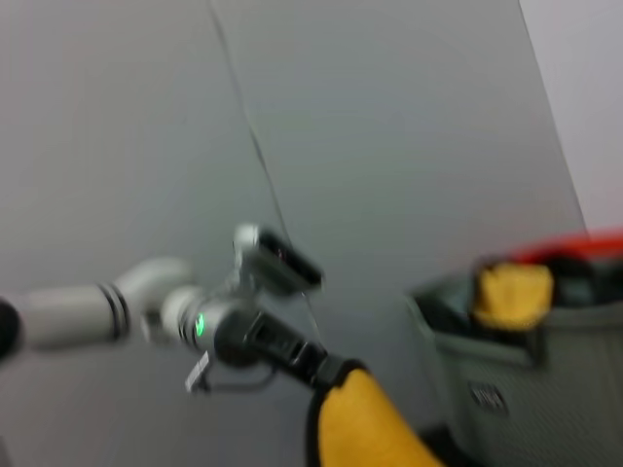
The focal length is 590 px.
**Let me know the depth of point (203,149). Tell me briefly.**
That's 70.2 cm.

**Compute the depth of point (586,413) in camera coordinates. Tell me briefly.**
It's roughly 46.8 cm from the lens.

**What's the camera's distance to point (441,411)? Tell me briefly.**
75.2 cm.

